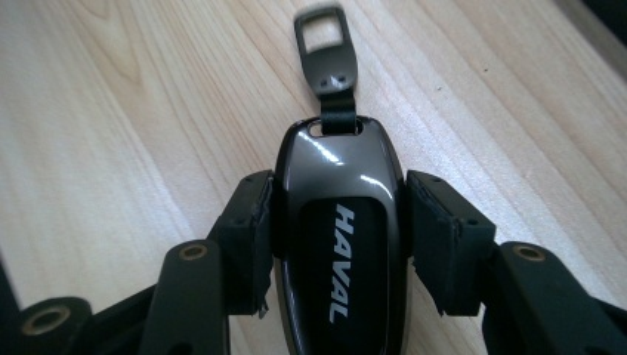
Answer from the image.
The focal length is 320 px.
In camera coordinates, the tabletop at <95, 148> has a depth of 147 millimetres.
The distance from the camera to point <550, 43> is 119 millimetres.
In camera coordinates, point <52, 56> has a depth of 157 millimetres.
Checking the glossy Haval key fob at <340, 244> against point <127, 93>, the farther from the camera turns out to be point <127, 93>.
